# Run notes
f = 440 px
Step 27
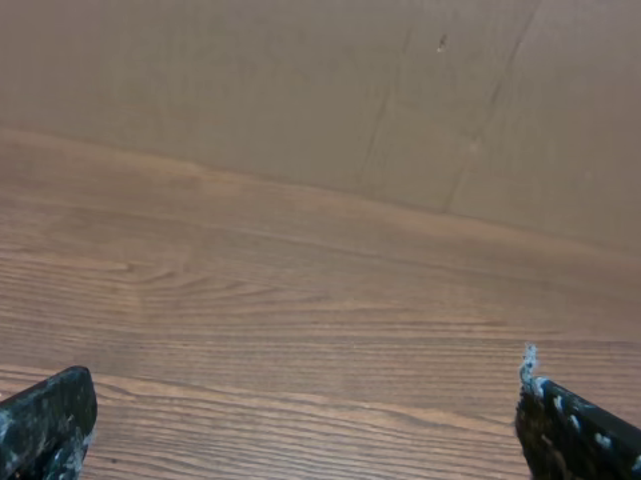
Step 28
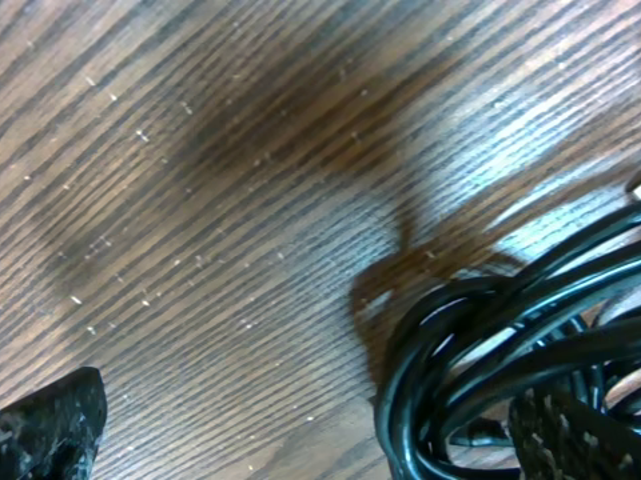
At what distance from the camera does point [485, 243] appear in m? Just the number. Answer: 0.113
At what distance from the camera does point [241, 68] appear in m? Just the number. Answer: 0.096
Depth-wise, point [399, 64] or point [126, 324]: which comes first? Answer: point [399, 64]
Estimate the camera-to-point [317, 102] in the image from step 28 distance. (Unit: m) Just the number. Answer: 0.098
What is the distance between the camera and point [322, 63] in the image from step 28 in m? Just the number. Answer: 0.095
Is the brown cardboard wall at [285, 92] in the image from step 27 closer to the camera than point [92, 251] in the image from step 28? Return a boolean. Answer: false
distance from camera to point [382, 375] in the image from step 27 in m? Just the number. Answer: 0.345
